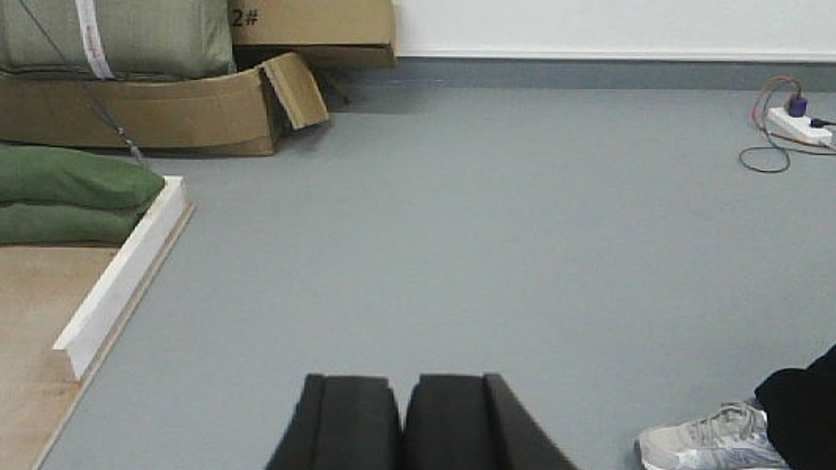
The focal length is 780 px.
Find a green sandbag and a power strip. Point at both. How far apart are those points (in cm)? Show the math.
Green sandbag: pixel (11, 173), depth: about 175.6 cm
Power strip: pixel (791, 126), depth: about 230.1 cm
Offset across the image: about 202.0 cm
Depth offset = 230.1 - 175.6 = 54.5 cm
Total distance = sqrt(offset across the image^2 + depth offset^2) = sqrt(202.0^2 + 54.5^2) = 209.2 cm
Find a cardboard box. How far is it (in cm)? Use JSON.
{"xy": [338, 24], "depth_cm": 228.3}
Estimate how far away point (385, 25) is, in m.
2.28
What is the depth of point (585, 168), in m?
2.15
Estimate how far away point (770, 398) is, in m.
1.17
